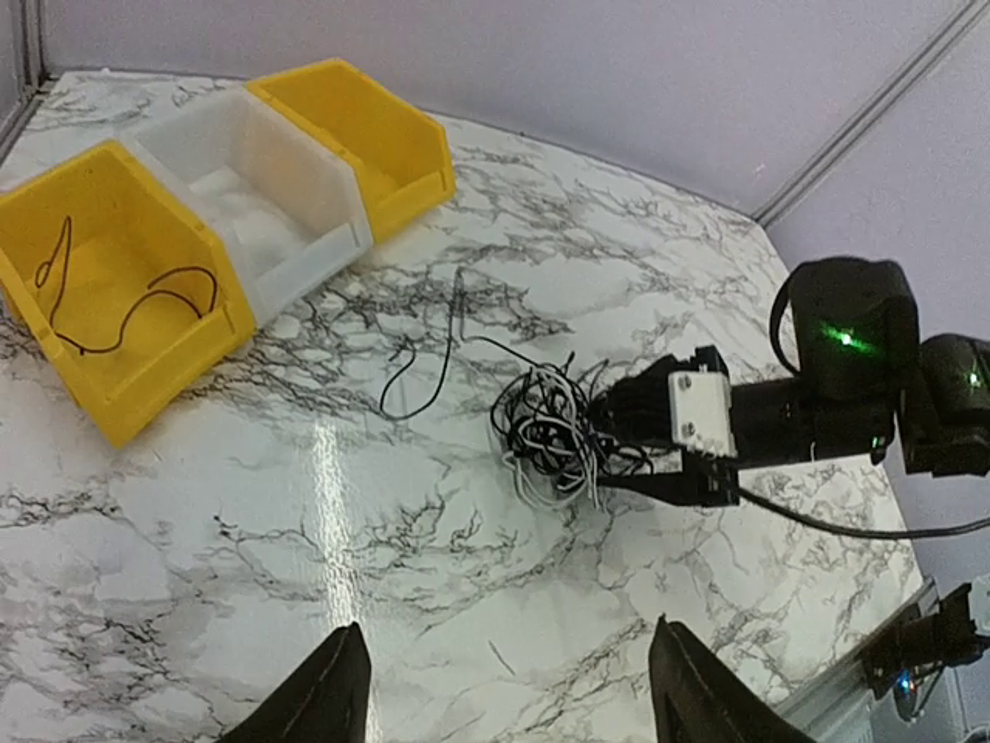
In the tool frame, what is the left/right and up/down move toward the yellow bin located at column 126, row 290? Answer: 10.7 inches left, 0.8 inches up
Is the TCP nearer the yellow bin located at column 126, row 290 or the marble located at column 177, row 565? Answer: The marble
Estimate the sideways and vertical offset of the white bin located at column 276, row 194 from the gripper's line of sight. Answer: 7.6 inches left, 2.7 inches up
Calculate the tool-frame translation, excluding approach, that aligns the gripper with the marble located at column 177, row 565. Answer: 7.3 inches left, 4.3 inches down
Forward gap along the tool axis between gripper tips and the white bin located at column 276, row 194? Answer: 14.1 inches
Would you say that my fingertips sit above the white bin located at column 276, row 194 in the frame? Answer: No
